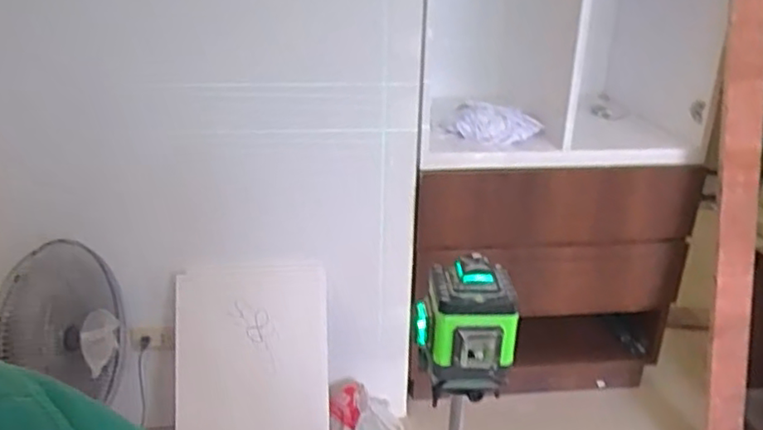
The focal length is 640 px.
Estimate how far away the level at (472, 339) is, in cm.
64.6
